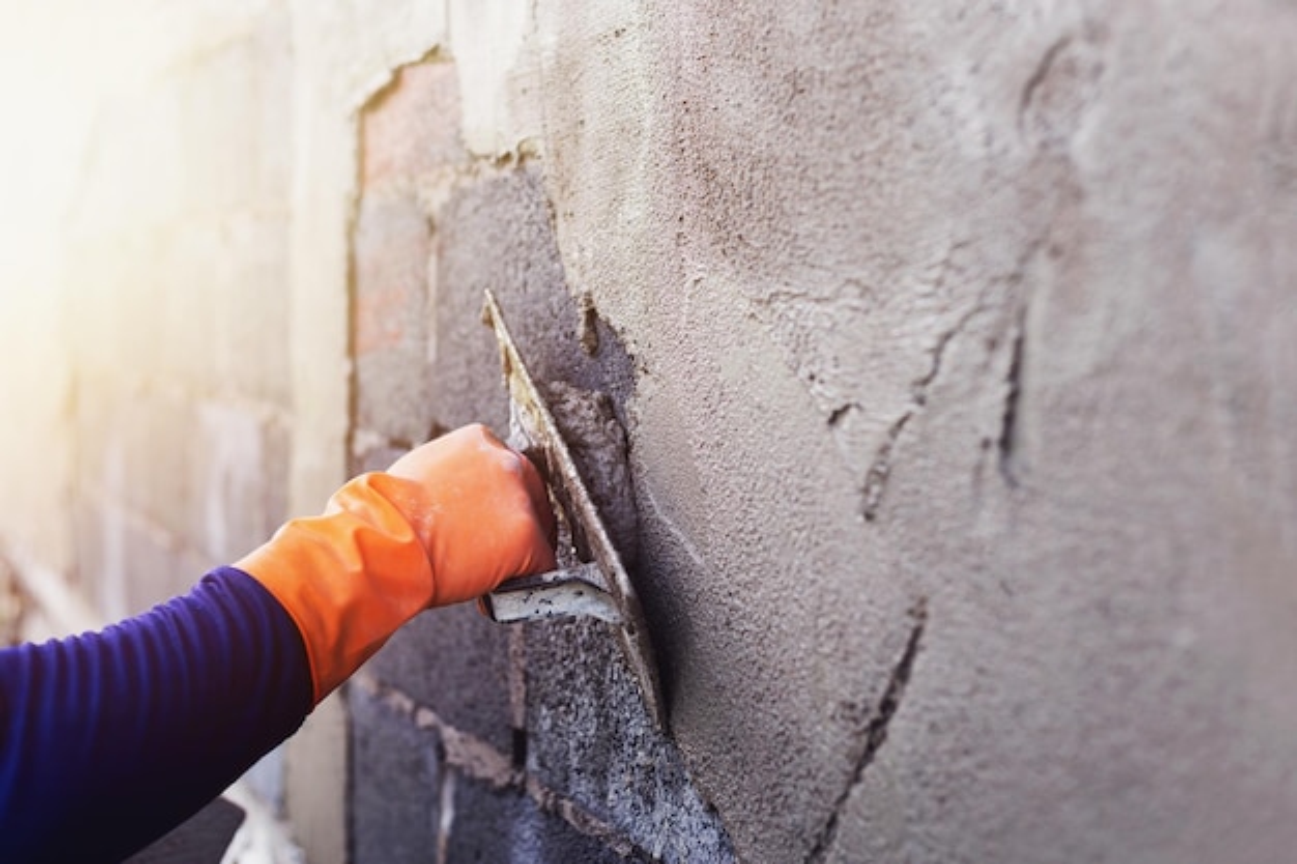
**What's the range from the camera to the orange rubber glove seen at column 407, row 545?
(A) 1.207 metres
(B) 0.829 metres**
B

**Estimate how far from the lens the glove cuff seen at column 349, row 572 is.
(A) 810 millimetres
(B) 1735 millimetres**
A

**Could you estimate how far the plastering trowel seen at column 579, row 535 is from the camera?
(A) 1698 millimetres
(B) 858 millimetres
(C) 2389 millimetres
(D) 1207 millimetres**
B

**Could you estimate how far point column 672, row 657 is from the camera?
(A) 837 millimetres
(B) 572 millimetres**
A

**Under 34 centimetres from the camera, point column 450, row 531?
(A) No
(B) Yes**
A

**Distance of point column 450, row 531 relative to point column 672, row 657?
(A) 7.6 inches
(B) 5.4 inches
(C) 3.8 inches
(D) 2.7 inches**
B

